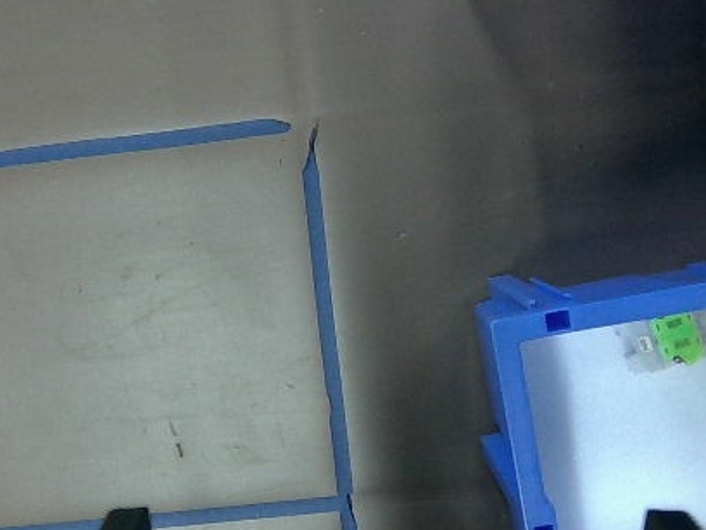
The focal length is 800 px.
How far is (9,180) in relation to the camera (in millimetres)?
485

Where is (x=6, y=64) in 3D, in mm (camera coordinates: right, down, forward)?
(-212, -122, 479)

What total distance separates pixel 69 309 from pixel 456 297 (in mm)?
240

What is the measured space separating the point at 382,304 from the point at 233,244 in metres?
0.098

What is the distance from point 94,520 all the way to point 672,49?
0.456m

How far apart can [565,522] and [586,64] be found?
271mm

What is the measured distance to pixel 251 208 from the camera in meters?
0.485

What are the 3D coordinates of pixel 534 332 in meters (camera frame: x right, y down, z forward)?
(0.083, 0.031, 0.371)

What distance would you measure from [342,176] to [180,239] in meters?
0.107

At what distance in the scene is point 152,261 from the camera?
1.604 feet

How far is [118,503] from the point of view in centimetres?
50.2

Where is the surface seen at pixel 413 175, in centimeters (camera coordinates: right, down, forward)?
(3.6, -5.4, 48.3)

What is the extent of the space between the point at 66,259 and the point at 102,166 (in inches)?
2.46

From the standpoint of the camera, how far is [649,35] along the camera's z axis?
474 millimetres

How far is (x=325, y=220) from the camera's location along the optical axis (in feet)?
1.594

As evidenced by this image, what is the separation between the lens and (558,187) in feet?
1.584

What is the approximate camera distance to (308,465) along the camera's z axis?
499 millimetres

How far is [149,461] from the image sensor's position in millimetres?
500
